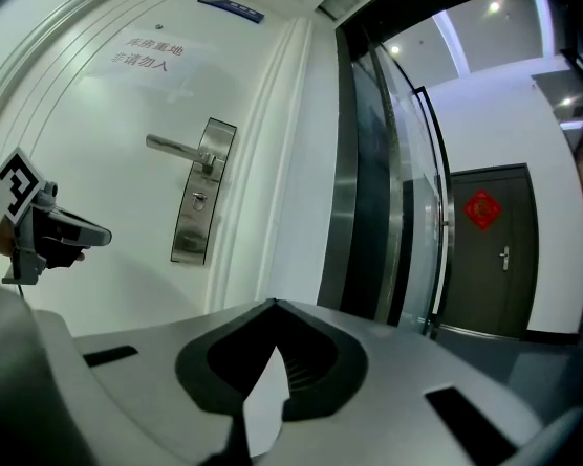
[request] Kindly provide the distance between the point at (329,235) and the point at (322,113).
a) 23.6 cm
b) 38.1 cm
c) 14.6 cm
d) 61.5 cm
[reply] b
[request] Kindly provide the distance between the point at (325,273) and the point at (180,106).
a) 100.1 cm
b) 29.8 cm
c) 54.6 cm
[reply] c
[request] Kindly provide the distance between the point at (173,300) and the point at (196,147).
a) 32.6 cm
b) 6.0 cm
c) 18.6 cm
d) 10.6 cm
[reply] a
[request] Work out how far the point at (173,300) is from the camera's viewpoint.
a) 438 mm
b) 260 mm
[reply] b
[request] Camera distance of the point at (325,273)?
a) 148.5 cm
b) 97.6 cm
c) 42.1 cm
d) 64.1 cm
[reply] c
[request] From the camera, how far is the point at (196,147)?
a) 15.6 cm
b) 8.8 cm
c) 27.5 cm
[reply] c
